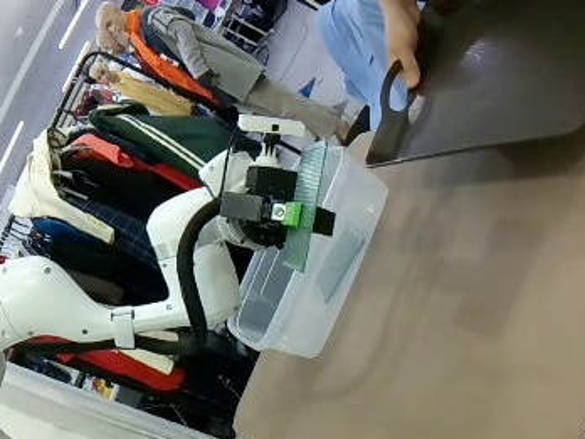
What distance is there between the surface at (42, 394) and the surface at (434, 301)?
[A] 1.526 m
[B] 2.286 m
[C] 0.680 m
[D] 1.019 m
[A] 1.526 m
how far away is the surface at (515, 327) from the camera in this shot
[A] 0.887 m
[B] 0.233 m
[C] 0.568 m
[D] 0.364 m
[C] 0.568 m
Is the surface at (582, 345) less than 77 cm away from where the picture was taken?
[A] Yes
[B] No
[A] Yes
